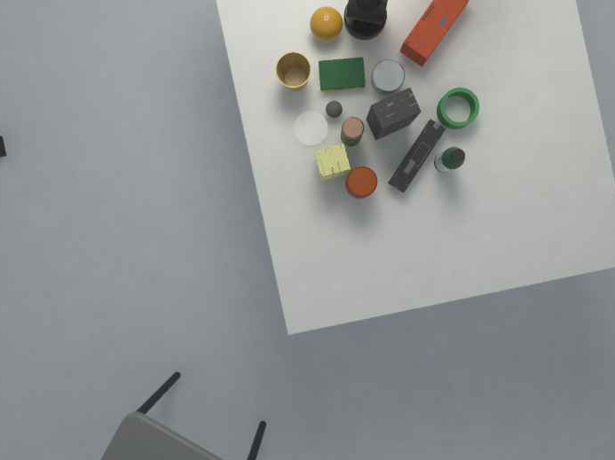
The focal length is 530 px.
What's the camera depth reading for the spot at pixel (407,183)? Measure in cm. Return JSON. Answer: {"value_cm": 134}
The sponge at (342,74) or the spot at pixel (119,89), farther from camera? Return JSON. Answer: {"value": "spot at pixel (119,89)"}
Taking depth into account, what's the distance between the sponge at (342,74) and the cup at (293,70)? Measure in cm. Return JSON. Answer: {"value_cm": 13}
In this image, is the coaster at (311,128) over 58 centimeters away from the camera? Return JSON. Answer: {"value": true}
